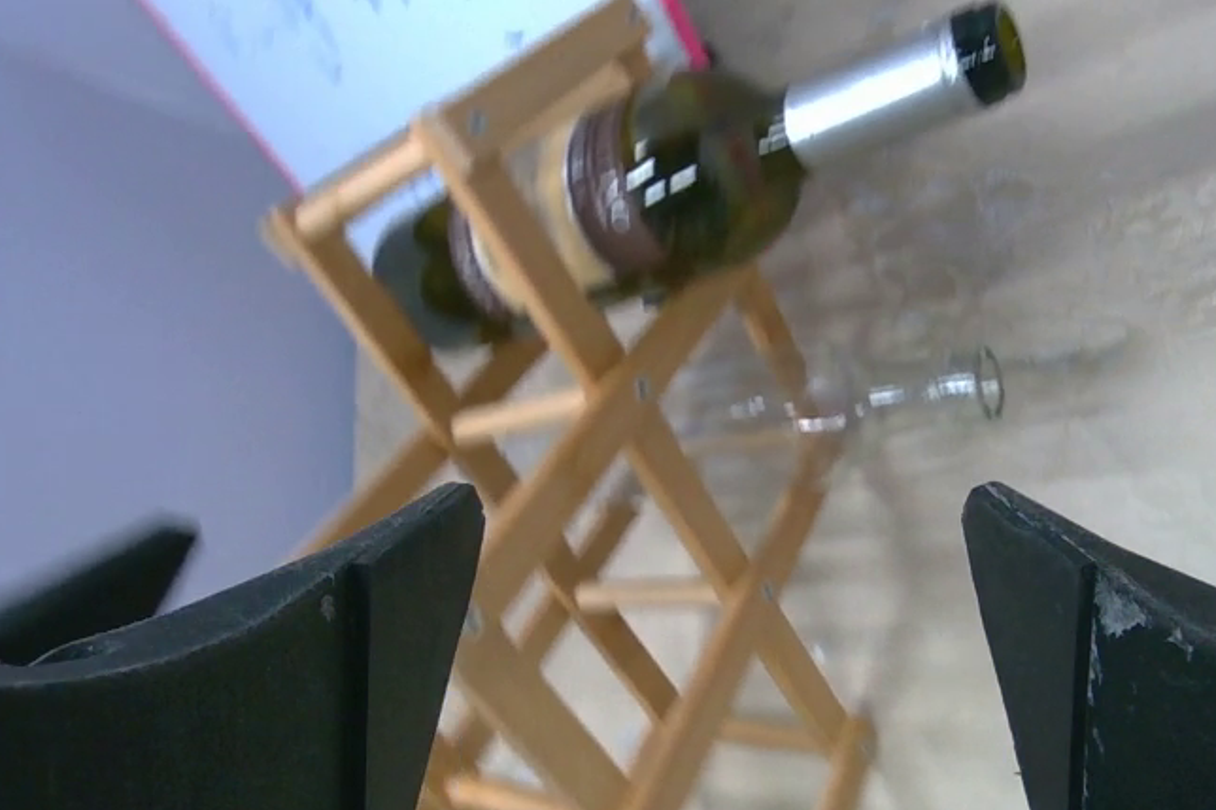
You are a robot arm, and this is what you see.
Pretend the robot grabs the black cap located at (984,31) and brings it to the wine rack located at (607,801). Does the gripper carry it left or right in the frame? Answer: left
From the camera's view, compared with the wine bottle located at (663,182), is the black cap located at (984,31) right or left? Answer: right
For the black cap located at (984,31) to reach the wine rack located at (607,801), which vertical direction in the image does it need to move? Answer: down
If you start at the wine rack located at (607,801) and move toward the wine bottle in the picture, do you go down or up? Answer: up
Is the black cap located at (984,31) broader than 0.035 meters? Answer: No.
